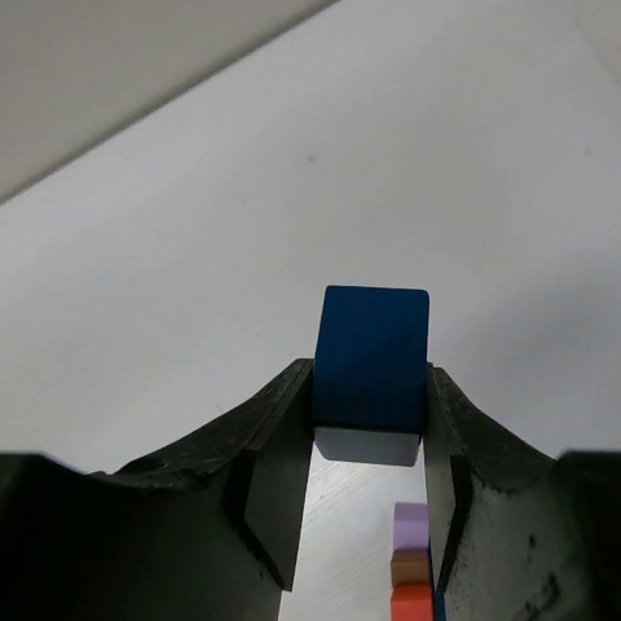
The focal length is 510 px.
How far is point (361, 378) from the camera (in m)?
0.13
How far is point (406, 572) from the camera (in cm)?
39.1
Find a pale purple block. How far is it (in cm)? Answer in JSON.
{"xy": [409, 514], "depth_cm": 43.8}
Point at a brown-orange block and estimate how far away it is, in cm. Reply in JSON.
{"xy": [409, 563], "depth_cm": 39.3}
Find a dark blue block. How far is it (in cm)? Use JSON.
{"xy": [369, 365], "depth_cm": 13.1}
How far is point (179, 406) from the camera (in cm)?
48.0
